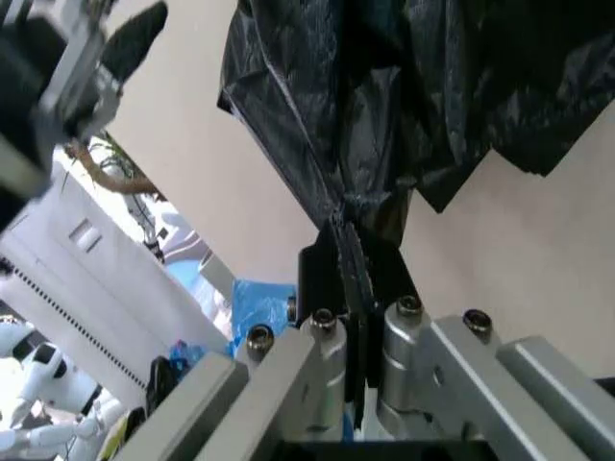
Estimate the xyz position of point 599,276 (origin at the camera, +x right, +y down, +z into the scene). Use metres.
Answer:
(0.362, 0.037, 0.378)

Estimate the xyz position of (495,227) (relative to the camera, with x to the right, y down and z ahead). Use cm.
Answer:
(25.2, -0.8, 40.8)

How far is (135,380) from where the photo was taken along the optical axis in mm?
1030

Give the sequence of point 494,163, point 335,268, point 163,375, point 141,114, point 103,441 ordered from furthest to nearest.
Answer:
point 103,441
point 163,375
point 141,114
point 494,163
point 335,268

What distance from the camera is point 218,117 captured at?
0.48 m

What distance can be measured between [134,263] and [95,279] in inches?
4.60

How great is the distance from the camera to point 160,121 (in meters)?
0.52

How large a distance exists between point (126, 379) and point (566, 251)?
1.17 metres

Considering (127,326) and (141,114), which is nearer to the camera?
(141,114)

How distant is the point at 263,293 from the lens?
629mm

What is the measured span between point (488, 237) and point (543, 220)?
2.46 inches

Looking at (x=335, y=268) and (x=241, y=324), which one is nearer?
(x=335, y=268)

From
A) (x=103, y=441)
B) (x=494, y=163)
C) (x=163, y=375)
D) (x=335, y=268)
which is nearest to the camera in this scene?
(x=335, y=268)

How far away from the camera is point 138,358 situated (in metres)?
1.02

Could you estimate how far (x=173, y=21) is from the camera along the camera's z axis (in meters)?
0.43

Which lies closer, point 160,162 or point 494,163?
point 494,163

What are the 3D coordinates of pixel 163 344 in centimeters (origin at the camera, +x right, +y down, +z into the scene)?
(-47.2, 27.6, 105.1)

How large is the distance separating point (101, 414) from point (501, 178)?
1.92 meters

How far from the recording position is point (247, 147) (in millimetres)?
491

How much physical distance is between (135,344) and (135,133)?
26.23 inches

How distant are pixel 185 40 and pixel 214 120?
0.09 metres

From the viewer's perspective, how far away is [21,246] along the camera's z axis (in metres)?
0.91

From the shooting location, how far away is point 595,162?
32.1cm
